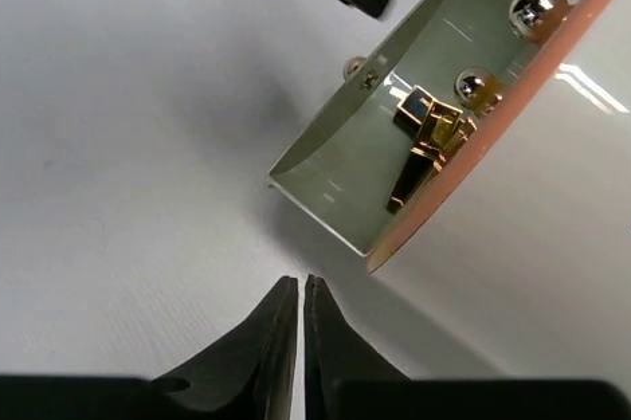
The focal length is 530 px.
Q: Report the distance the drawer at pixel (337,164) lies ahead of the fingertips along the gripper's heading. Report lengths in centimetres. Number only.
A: 20.7
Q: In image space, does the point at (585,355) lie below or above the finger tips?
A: below
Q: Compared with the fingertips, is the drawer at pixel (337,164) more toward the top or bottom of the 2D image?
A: top
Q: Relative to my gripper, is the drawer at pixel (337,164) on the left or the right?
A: right
